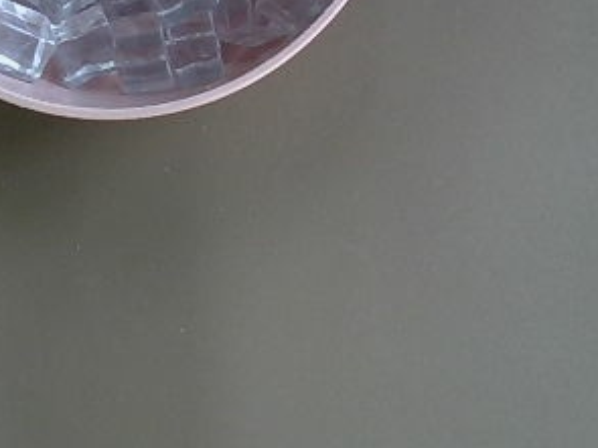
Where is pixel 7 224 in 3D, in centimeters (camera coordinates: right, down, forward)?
(-13.1, 0.0, 41.4)

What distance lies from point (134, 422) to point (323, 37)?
0.190 m

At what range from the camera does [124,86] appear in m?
0.364

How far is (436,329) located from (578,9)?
15.2 cm

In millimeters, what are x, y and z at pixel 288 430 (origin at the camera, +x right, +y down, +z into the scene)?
(-5, 91, 415)

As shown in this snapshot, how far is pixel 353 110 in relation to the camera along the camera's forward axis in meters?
0.414

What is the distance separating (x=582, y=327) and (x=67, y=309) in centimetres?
22.6

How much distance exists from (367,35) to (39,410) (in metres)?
0.222

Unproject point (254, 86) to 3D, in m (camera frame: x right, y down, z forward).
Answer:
(-0.020, -0.061, 0.414)

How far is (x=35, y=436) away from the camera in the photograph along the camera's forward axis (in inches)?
16.34

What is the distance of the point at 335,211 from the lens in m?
0.414

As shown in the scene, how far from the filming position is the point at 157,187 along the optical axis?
0.414 m

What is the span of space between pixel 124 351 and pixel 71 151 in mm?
93

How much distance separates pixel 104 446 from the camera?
41.5 cm

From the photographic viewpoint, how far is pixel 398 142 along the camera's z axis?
41.4cm

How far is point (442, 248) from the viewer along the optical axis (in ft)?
1.358

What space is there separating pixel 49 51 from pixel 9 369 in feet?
0.487

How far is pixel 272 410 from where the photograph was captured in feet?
1.361
